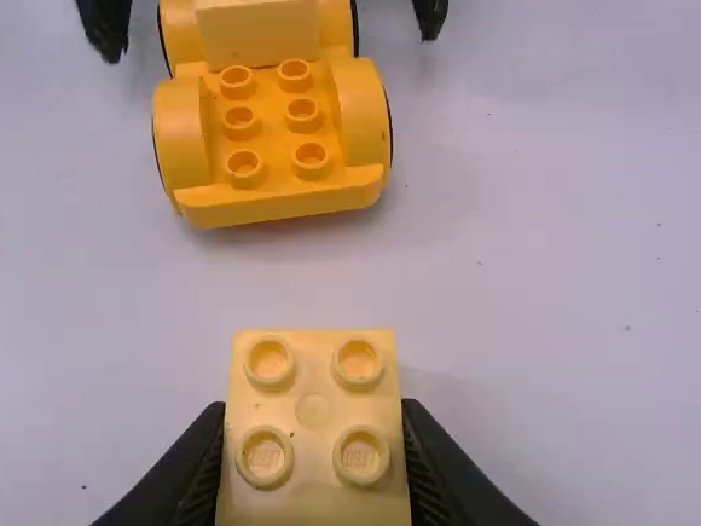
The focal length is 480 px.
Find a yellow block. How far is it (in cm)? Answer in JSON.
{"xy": [312, 443], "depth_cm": 8.2}
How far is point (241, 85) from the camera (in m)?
0.125
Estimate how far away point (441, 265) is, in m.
0.123
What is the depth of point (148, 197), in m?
0.138
